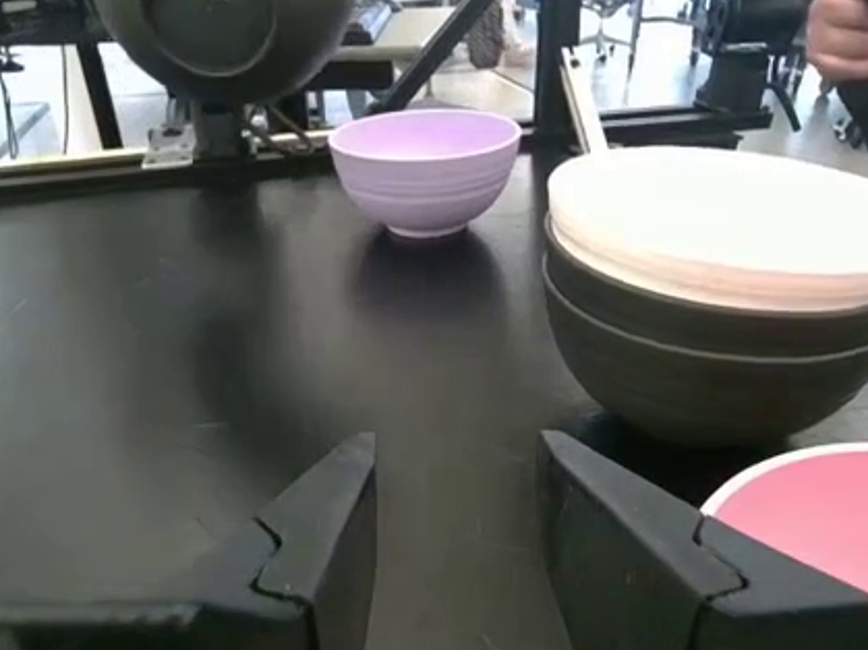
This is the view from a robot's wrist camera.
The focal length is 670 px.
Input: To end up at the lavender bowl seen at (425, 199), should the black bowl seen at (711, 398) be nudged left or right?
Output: Left
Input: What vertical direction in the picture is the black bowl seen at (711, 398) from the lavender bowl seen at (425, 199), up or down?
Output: Down
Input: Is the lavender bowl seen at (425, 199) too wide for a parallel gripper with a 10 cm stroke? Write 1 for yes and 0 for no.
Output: 1
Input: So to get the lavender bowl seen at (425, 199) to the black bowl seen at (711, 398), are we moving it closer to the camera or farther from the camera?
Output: Closer
